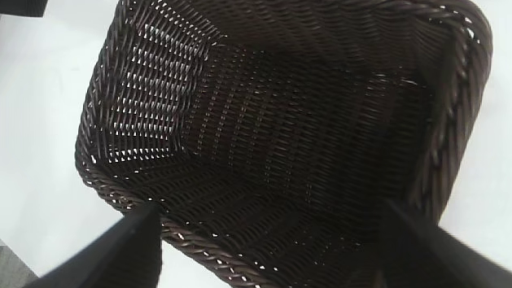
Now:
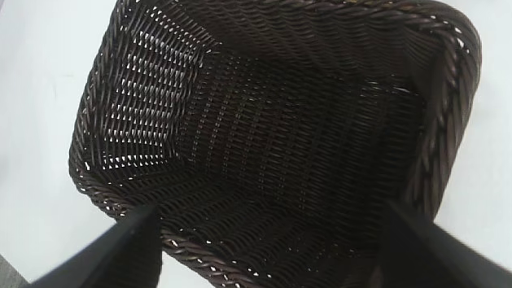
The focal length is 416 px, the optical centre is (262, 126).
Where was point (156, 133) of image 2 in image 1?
[162, 127]
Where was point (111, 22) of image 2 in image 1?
[116, 15]
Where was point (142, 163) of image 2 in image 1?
[148, 157]
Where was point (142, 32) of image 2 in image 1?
[147, 25]
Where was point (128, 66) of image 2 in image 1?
[133, 59]
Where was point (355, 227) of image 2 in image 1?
[362, 220]
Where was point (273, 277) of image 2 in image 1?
[280, 270]
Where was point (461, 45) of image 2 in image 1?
[472, 35]
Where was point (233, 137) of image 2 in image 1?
[238, 130]
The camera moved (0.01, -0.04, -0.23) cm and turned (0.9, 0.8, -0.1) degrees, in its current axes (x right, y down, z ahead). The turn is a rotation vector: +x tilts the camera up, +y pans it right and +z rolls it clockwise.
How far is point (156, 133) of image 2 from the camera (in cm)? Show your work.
Same point in image 1: (162, 127)
Lens distortion: small
Corrected for the turn = (162, 127) rotated by (-0.9, -0.8, 0.1) degrees = (156, 133)
Disparity in x = 156 − 156 = 0 px, too small to triangulate
Depth by eye ≈ 40.3 cm
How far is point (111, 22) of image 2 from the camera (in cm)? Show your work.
Same point in image 1: (116, 15)
Lens distortion: small
Corrected for the turn = (116, 15) rotated by (-0.9, -0.8, 0.1) degrees = (110, 21)
Disparity in x = 110 − 111 = -1 px, too small to triangulate
Depth by eye ≈ 36.1 cm
